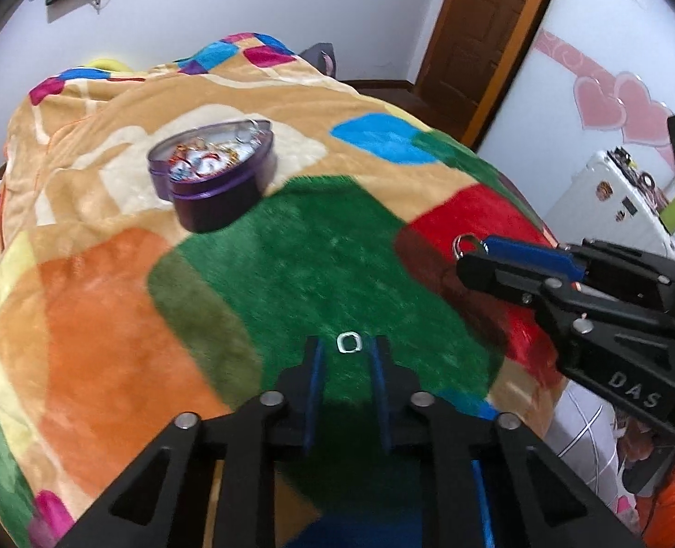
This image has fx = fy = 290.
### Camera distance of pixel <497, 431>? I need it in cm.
The depth is 6.0 cm.

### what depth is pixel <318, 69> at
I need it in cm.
Estimated at 115.2 cm.

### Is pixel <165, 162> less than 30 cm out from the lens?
yes

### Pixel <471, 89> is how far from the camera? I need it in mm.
The depth is 1415 mm.

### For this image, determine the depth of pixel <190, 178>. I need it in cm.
Close to 15.7 cm.

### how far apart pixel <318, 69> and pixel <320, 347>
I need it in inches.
Approximately 58.4 in.

